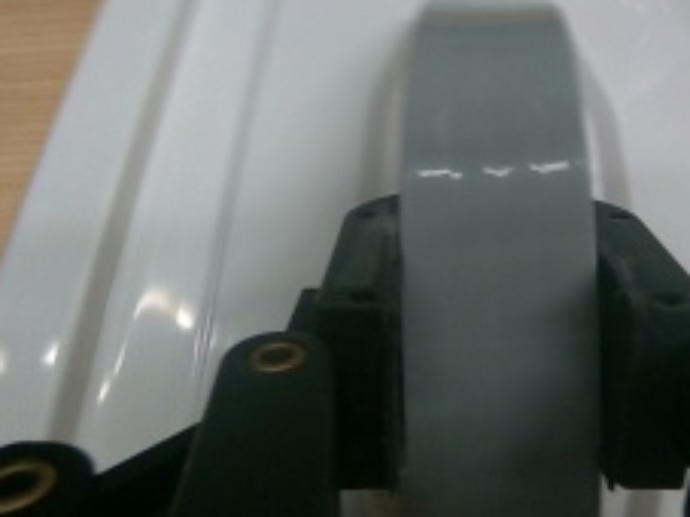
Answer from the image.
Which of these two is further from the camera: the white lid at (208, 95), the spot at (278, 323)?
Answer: The white lid at (208, 95).
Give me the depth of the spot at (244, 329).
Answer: 12.3 cm.
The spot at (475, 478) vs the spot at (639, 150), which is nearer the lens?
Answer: The spot at (475, 478).
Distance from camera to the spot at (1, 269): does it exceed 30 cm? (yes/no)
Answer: No.
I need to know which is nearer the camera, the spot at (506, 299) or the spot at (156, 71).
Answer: The spot at (506, 299).
